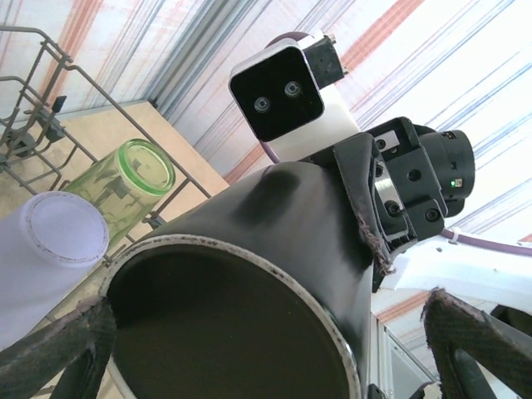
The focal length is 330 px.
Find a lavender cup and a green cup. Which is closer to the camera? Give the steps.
Lavender cup: at (50, 249), depth ~ 20.4 cm
Green cup: at (133, 179), depth ~ 28.6 cm
Compare the depths: 20.4 < 28.6
Closer to the camera: lavender cup
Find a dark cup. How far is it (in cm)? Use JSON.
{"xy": [274, 216], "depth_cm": 9.3}
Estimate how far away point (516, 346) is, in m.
0.063
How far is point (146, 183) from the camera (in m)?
0.293
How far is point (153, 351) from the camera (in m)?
0.092
